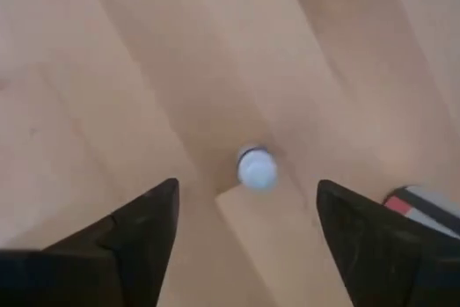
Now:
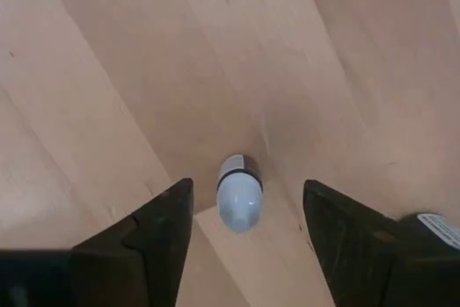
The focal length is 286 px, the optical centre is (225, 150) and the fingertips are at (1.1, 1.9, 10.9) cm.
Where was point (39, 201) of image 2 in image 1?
[79, 192]
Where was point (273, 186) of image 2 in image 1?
[283, 170]
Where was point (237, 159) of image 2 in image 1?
[250, 146]
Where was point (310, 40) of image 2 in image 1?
[306, 51]
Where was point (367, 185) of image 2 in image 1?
[359, 165]
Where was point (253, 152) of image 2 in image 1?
[264, 141]
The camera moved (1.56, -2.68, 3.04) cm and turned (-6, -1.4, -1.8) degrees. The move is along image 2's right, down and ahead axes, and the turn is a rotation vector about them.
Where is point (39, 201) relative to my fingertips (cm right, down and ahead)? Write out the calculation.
In image 1: (79, 192)
Lens distortion: small
Without the rotation = (79, 192) rotated by (6, 1.4, 1.8) degrees = (88, 157)
Shift in x = 88 − 39 = 49 px
Pixels from centre = 88 − 225 = -137 px
Depth = (focal length × move right − pixels from centre × move ahead) / shift = (286 × 1.56 − (-137) × 3.04) / 49 = (446.16 − (-416.48)) / 49 = 862.64 / 49 = 17.6 cm
Right of the camera ≈ -11.6 cm
Down from the camera ≈ 3.2 cm
Offset = (right, down, depth) − fingertips = (-11.6, 3.2, 17.6) − (1.1, 1.9, 10.9) = (-12.7, 1.3, 6.7) cm
Is that point where the fingertips would close? no
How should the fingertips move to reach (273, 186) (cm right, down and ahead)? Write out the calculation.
In image 1: (283, 170)
Lens distortion: small
Without the rotation = (283, 170) rotated by (6, 1.4, 1.8) degrees = (290, 142)
Shift in y = 142 − 186 = -44 px
Pixels from centre = 142 − 150 = -8 px
Depth = (focal length × move down − pixels from centre × move ahead) / shift = (286 × (-2.68) − (-8) × 3.04) / (-44) = (-766.48 − (-24.32)) / (-44) = -742.16 / (-44) = 16.9 cm
Right of the camera = (x − centre x) × depth / focal length = (273 − 225) × 16.9 / 286 = 2.8 cm
Down from the camera = (y − centre y) × depth / focal length = (186 − 150) × 16.9 / 286 = 2.1 cm
Offset = (right, down, depth) − fingertips = (2.8, 2.1, 16.9) − (1.1, 1.9, 10.9) = (1.7, 0.2, 6.0) cm
Is that point where the fingertips would close? no
